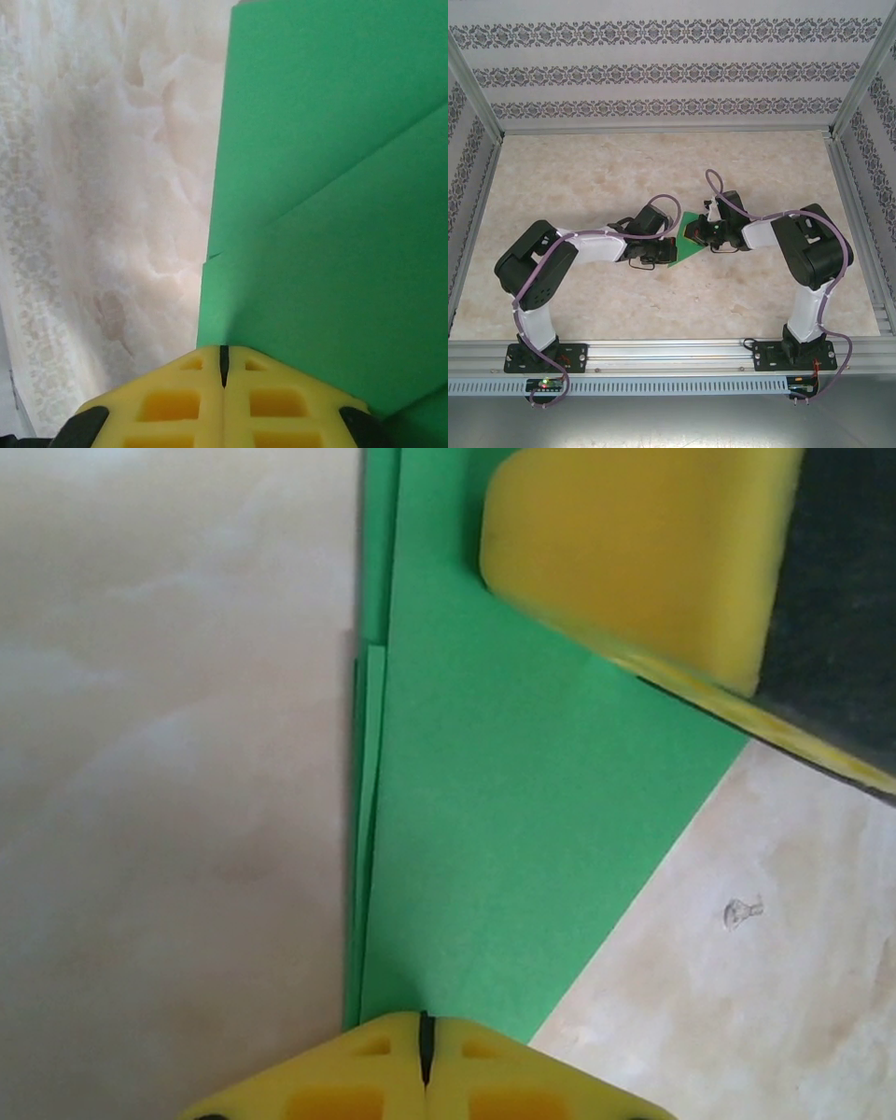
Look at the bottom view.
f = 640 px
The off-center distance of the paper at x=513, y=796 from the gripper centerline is 1.3 centimeters right.
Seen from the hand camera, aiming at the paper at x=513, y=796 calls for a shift up.
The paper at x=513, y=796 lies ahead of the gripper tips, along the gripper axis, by 1.9 centimeters.
